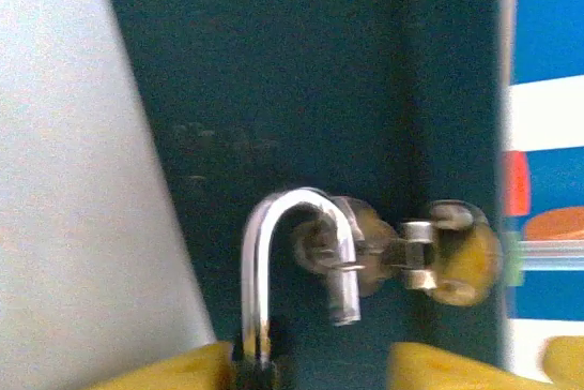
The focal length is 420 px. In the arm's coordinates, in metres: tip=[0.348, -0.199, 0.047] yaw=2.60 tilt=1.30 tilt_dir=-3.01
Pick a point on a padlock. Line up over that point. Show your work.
Padlock: at (251, 273)
Where the gripper would land: (189, 354)
Error right in the picture: about -0.026 m, ignoring height (the point only appears right of the landing spot because of the viewpoint)
Error up in the picture: about 0.020 m
Picture right, in the arm's axes = (cos(yaw), sin(yaw)) = (cos(2.60), sin(2.60)) = (-0.857, 0.516)
Picture up, in the arm's axes = (-sin(yaw), cos(yaw)) = (-0.516, -0.857)
Move = error right * picture right + error up * picture up = -0.026 * (-0.857, 0.516) + 0.020 * (-0.516, -0.857) = (0.012, -0.031) m
Goal = tip + move = (0.348, -0.199) + (0.012, -0.031) = (0.360, -0.230) m
Length of the move = sqrt(0.012^2 + (-0.031)^2) = 0.033 m
Lined up before moving (within 0.02 m)? 0.033 >= 0.02, so no
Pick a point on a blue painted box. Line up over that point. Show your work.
Blue painted box: at (316, 80)
Where the gripper would land: (189, 354)
Error right in the picture: about -0.010 m, ignoring height (the point only appears right of the landing spot because of the viewpoint)
Error up in the picture: about 0.062 m
Picture right, in the arm's axes = (cos(yaw), sin(yaw)) = (cos(2.60), sin(2.60)) = (-0.857, 0.516)
Picture up, in the arm's axes = (-sin(yaw), cos(yaw)) = (-0.516, -0.857)
Move = error right * picture right + error up * picture up = -0.010 * (-0.857, 0.516) + 0.062 * (-0.516, -0.857) = (-0.023, -0.058) m
Goal = tip + move = (0.348, -0.199) + (-0.023, -0.058) = (0.325, -0.257) m
Length of the move = sqrt((-0.023)^2 + (-0.058)^2) = 0.062 m
Lined up before moving (within 0.02 m)? 0.062 >= 0.02, so no
